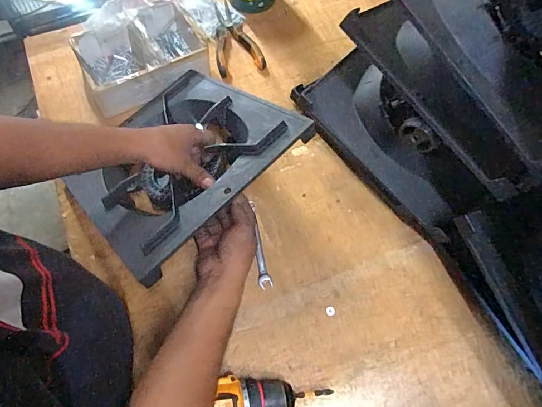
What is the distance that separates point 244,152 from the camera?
1.658 feet

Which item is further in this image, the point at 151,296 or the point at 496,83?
the point at 151,296

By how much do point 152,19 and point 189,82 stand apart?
157 mm

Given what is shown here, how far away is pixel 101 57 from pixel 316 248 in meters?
0.539

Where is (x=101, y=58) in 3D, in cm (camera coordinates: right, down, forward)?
(-33.3, -28.4, 69.7)

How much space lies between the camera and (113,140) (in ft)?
1.488

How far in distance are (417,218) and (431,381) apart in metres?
0.219

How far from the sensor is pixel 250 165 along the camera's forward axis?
49.4 cm

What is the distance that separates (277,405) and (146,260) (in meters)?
0.240

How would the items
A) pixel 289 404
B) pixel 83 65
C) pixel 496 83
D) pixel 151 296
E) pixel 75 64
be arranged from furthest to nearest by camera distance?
pixel 75 64
pixel 83 65
pixel 151 296
pixel 289 404
pixel 496 83

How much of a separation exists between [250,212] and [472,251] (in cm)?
30.7

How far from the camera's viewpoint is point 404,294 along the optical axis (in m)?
0.600

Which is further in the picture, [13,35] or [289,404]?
[13,35]

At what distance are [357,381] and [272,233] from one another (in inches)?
9.03

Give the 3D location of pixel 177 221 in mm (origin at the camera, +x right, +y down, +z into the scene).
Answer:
(-116, 22, 457)

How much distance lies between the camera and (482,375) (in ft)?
1.866

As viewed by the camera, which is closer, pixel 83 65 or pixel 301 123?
pixel 301 123

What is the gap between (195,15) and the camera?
76.2cm

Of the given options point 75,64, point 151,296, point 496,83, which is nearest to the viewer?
point 496,83

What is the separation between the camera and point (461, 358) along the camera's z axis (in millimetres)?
575

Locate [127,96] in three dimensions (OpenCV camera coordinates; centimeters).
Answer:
(-25.8, -19.1, 64.8)

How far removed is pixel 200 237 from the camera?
0.554 metres

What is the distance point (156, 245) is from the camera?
44.7 cm
